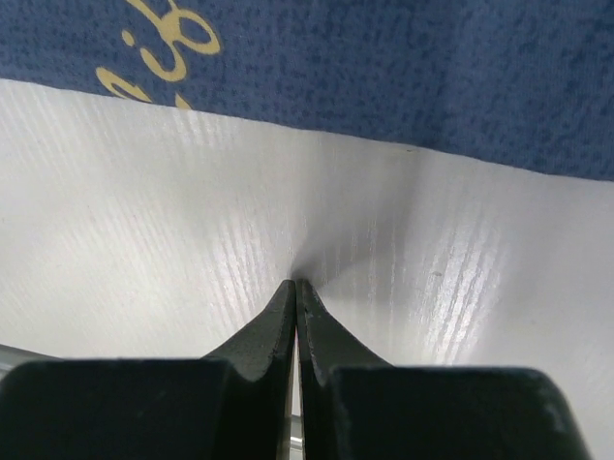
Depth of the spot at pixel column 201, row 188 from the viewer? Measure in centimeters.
It's about 12.8 cm away.
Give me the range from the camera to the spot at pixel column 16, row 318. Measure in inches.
Estimated at 9.2 in.
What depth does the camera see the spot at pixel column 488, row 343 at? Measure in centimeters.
Roughly 14.0 cm from the viewpoint.
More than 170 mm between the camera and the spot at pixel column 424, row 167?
no
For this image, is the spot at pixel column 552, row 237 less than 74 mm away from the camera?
no
